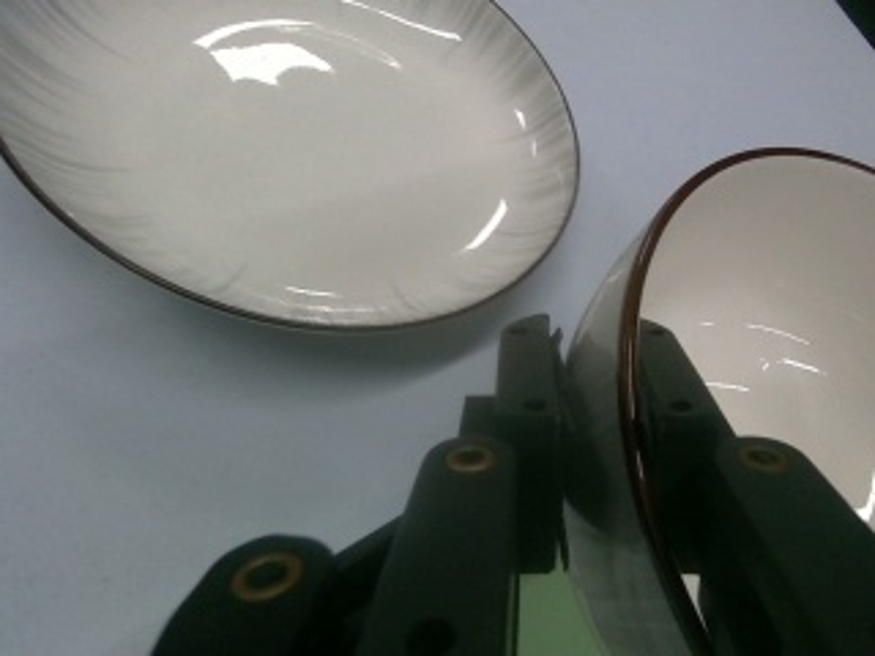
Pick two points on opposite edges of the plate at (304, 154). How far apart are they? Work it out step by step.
True span ≈ 16.6 cm
Opposite edges: (12, 164), (578, 164)
Span in the image = 578 - 12 = 566 px
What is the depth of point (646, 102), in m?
0.314
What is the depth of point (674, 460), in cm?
7.3
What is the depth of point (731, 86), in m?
0.359
